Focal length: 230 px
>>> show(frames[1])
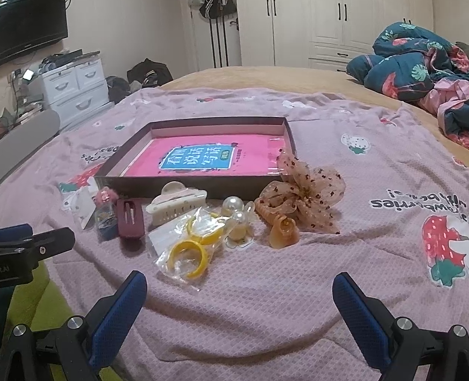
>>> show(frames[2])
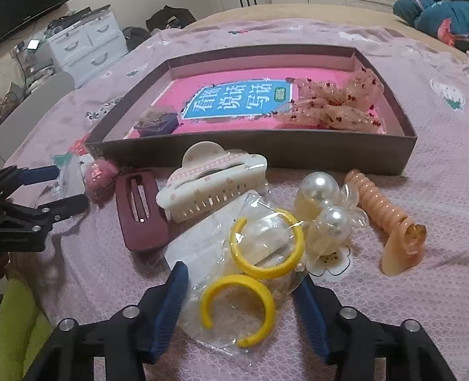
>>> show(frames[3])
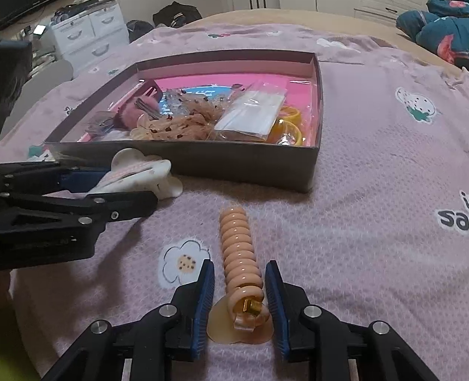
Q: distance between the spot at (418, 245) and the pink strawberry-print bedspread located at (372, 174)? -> It's about 2.6 inches.
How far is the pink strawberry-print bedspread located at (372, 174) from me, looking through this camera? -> 6.1 inches, roughly.
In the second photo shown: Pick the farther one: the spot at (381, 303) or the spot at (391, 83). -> The spot at (391, 83) is more distant.
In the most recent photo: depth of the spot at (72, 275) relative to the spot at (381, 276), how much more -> About 1.1 inches further away.
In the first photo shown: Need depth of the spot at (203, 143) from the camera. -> I'd say 17.6 inches.
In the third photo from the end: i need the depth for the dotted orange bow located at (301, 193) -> Depth: 9.8 inches.
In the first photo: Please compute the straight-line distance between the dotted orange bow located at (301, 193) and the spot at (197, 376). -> I'd say 8.3 inches.
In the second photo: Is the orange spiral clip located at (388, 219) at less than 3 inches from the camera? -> no
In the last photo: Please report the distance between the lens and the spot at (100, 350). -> About 1.9 inches from the camera.
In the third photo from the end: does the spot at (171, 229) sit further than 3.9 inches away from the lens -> yes
